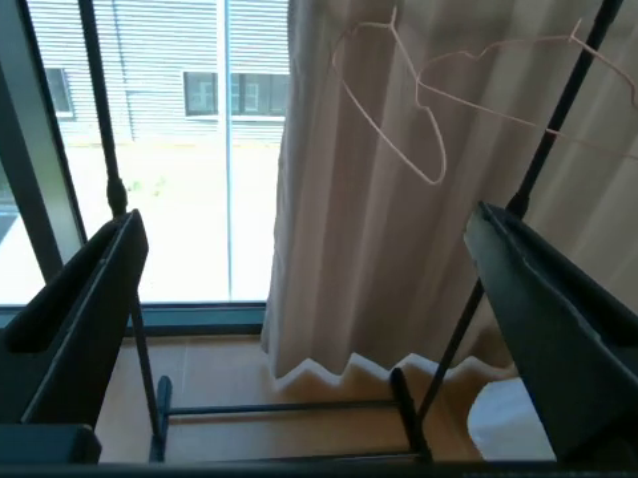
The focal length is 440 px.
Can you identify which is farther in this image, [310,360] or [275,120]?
[310,360]

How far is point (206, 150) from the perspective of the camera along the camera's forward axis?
1.21 m

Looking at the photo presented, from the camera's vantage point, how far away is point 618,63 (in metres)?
0.92

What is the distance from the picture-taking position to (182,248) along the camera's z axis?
142.4 centimetres

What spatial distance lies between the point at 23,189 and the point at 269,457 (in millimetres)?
985

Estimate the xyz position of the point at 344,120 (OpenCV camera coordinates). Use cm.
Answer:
(5.5, -26.2, 96.0)

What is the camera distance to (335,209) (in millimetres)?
1091

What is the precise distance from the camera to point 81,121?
43.63 inches

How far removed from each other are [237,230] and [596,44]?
1021mm

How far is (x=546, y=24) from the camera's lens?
2.776ft

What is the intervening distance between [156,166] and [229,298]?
58.3 centimetres

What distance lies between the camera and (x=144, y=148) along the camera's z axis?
1180mm

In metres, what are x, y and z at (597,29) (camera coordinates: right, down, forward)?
(0.425, -0.322, 0.702)

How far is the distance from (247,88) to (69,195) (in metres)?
0.60

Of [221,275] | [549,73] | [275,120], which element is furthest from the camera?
[221,275]

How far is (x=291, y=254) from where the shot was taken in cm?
116.8

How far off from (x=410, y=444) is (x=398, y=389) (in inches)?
7.30

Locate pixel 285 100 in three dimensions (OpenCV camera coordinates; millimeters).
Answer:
(-93, -372, 1154)

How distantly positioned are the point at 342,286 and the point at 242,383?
492 millimetres

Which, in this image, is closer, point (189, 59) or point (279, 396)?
point (189, 59)

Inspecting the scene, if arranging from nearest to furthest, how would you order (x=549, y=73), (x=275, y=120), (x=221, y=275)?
1. (x=549, y=73)
2. (x=275, y=120)
3. (x=221, y=275)

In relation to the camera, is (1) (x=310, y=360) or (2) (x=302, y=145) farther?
(1) (x=310, y=360)

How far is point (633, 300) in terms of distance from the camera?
4.607 ft
